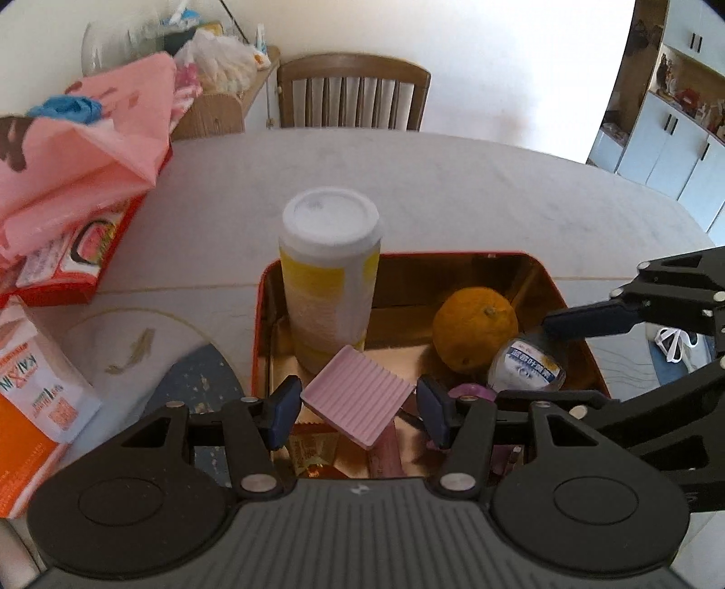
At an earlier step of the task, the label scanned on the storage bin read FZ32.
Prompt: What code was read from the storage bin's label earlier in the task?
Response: The code read from the storage bin's label was FZ32.

Prompt: How far is the tall white-lidded canister located at (329, 290) from me, looking through this camera? Answer in millimeters. A rough figure will do.
Response: 141

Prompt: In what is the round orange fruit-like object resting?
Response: In the red-rimmed box

Prompt: Range to the pink ribbed dish located at (358, 403)? Answer in millimeters. A rough figure will do.
Response: 157

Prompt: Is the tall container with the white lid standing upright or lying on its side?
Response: Standing upright

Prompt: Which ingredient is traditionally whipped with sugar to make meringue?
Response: Egg whites

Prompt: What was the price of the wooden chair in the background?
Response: The photo cannot show that

